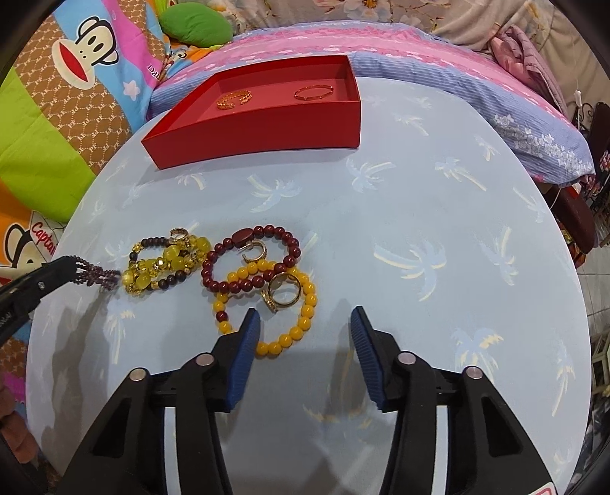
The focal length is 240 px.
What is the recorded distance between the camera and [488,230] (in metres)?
0.15

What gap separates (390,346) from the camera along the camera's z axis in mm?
84

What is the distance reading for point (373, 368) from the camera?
7.8 cm

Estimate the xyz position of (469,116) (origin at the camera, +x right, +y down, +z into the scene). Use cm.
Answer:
(24.5, -21.0, 24.3)

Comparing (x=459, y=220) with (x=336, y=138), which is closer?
(x=459, y=220)

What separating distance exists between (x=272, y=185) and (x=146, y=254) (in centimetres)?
12.8

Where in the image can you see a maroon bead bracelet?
(252, 259)

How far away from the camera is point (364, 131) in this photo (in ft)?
0.73

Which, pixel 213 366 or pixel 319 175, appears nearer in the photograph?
pixel 213 366

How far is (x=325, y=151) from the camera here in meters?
0.21

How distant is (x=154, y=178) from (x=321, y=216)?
0.714 ft

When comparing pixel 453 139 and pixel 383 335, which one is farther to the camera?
pixel 453 139

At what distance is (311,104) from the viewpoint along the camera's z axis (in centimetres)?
17.0

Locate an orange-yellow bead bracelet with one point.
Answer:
(282, 320)

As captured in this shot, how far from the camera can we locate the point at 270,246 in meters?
0.16

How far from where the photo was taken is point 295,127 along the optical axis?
19.3 cm

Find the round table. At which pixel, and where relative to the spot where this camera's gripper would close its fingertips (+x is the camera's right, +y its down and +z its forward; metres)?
(419, 229), offset (0.081, -0.056, 0.026)

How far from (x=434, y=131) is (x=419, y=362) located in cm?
26.0

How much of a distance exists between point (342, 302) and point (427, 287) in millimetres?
55

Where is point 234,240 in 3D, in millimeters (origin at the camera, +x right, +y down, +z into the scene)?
(-51, -12, 164)
